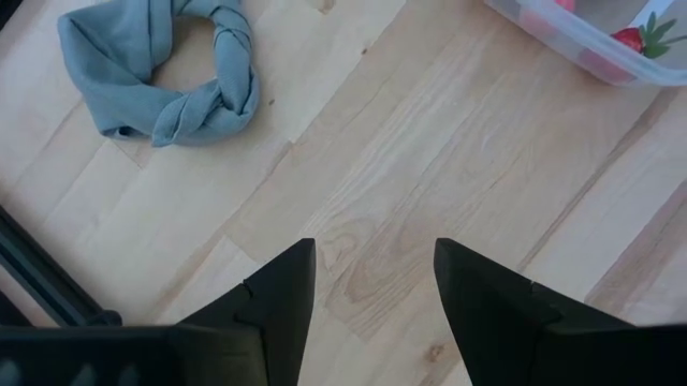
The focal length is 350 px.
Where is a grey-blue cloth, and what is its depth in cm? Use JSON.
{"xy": [115, 33], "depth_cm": 27.6}
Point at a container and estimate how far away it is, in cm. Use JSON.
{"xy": [575, 31], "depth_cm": 20.4}
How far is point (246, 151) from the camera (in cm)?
28.2
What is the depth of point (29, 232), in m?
0.31
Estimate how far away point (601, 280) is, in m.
0.24
